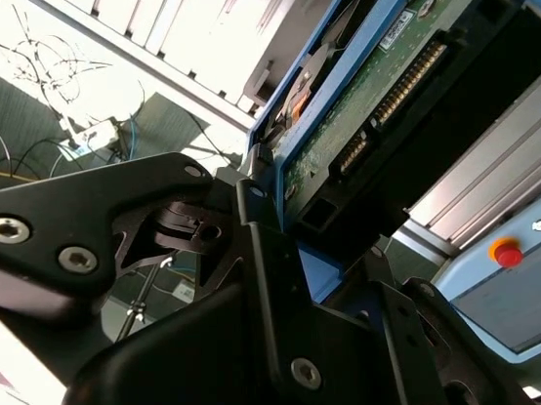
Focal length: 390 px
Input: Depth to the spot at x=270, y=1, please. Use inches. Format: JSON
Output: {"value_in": 15.7}
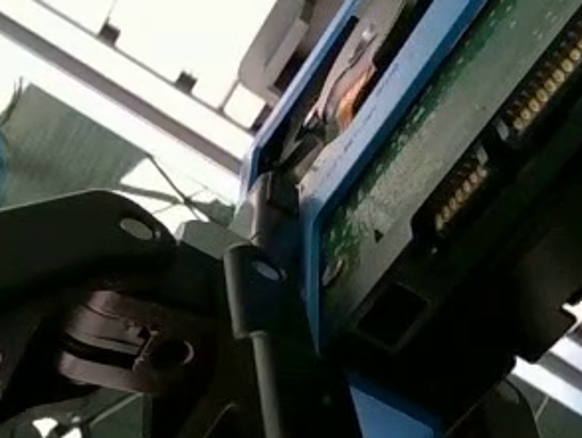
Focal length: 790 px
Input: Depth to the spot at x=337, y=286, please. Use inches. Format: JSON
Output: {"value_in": 5.1}
